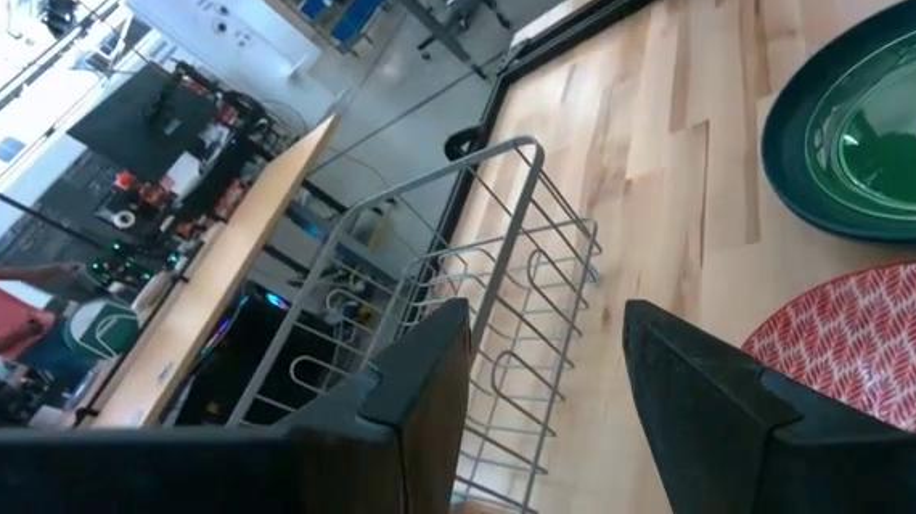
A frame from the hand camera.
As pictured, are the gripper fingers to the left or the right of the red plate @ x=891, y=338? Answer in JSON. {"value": "left"}
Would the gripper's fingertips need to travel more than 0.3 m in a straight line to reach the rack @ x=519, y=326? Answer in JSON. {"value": true}
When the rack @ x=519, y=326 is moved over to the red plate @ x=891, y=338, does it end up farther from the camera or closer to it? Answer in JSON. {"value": "closer"}
